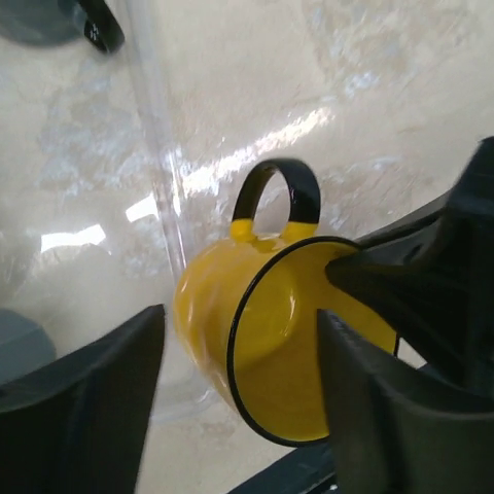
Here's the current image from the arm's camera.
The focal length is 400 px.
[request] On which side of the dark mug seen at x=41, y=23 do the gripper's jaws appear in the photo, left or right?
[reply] Right
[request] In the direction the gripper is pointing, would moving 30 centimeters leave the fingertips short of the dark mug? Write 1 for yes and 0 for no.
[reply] 0
